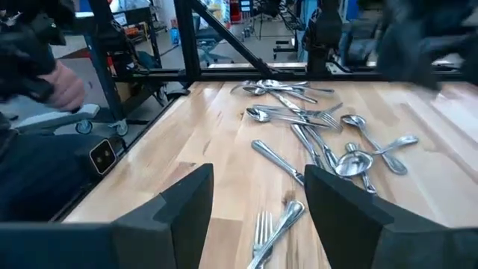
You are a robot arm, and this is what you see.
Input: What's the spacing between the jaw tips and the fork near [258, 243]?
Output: Around 7.1 in
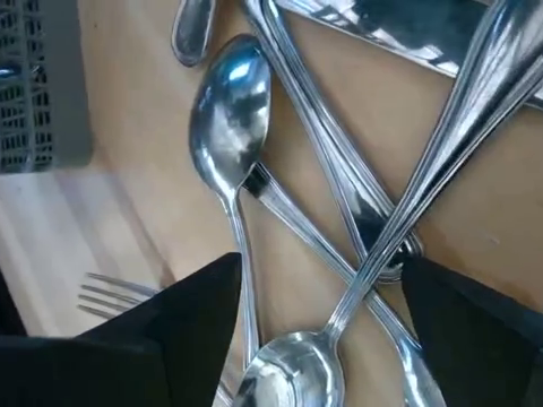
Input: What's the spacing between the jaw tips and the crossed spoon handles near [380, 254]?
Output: Around 0.9 in
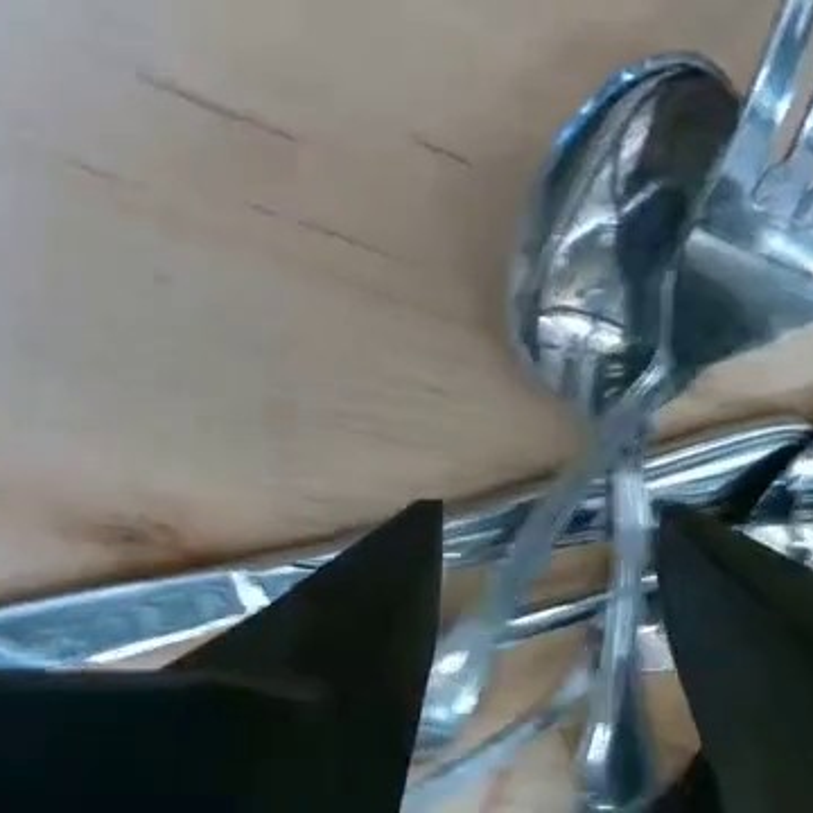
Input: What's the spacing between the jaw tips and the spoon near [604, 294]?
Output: Around 1.6 in
